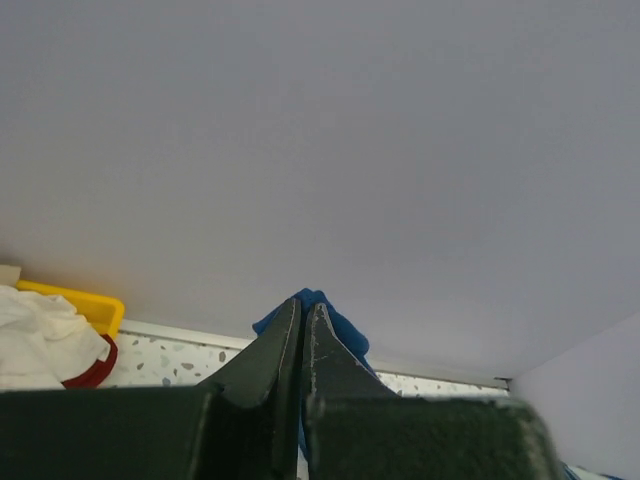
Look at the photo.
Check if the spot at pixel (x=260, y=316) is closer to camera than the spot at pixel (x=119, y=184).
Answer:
No
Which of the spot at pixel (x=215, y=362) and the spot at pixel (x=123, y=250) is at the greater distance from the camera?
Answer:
The spot at pixel (x=215, y=362)
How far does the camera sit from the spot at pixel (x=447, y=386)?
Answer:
Around 89.4 centimeters
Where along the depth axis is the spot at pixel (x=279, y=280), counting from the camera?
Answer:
Around 61.3 centimeters
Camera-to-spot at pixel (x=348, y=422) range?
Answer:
Around 3.2 centimeters
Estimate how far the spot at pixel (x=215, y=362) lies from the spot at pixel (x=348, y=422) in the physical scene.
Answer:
Around 69.1 centimeters
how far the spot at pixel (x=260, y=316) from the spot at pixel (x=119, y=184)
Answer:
Around 33.0 centimeters
